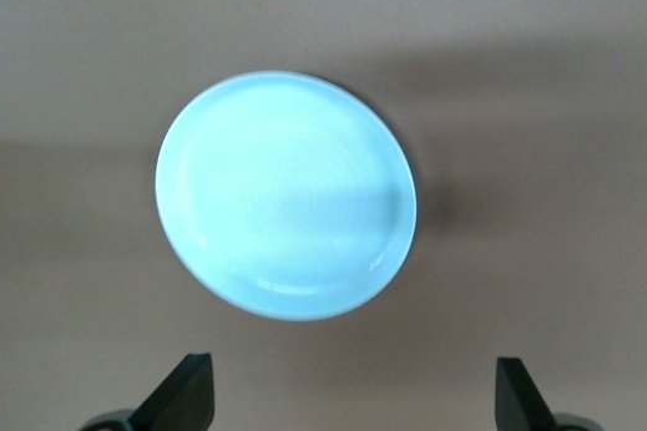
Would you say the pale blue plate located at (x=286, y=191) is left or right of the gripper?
left

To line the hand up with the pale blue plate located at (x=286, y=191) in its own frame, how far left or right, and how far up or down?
left by 64 millimeters / up by 39 millimeters

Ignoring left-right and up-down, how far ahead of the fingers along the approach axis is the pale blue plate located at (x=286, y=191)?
approximately 195 millimeters

